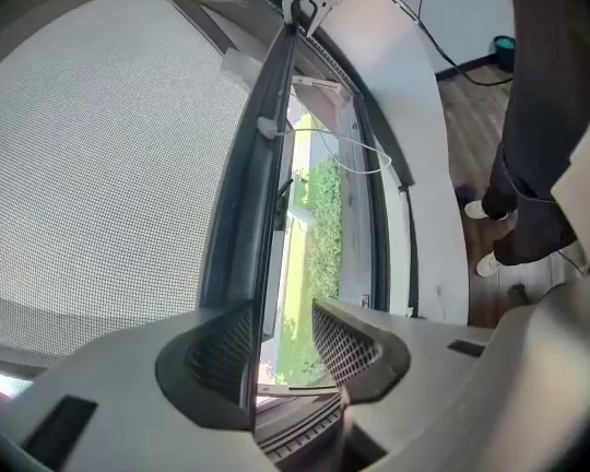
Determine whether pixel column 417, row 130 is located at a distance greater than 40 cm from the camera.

Yes.

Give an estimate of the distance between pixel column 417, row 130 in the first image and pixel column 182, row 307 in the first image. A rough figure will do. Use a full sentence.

The estimated distance from pixel column 182, row 307 in the first image to pixel column 417, row 130 in the first image is 105 cm.

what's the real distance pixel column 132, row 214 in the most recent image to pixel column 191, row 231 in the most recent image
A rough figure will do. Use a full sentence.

Measured point to point, pixel column 132, row 214 in the most recent image and pixel column 191, row 231 in the most recent image are 11 cm apart.

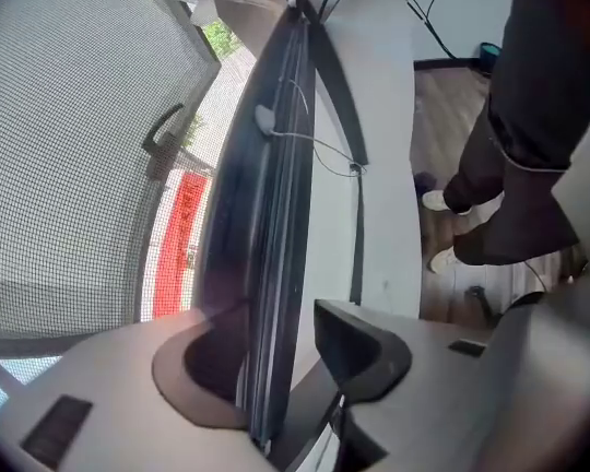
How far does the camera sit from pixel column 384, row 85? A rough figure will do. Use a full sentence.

From the viewpoint of this photo, pixel column 384, row 85 is 43 cm away.

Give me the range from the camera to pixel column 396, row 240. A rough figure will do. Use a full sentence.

Relative to the camera, pixel column 396, row 240 sits at a depth of 82 cm.

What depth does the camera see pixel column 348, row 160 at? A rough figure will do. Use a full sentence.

From the look of it, pixel column 348, row 160 is 91 cm from the camera.

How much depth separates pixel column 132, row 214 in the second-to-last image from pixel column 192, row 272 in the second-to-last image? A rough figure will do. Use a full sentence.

From the viewpoint, pixel column 192, row 272 in the second-to-last image is farther than pixel column 132, row 214 in the second-to-last image by approximately 10 cm.

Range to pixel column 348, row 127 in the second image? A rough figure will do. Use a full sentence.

The camera sees pixel column 348, row 127 in the second image at a depth of 66 cm.

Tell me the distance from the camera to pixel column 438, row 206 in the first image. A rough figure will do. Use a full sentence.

Pixel column 438, row 206 in the first image appears at a camera distance of 88 cm.

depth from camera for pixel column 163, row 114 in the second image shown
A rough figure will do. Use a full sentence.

The distance between the lens and pixel column 163, row 114 in the second image shown is 26 cm.

